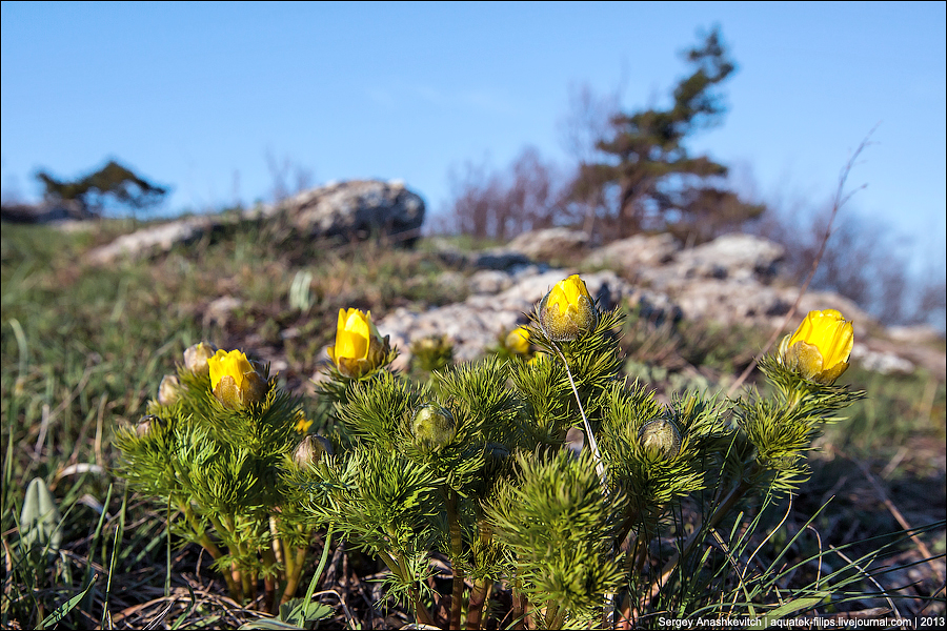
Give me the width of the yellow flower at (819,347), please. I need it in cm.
3.1
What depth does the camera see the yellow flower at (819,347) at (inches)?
12.3
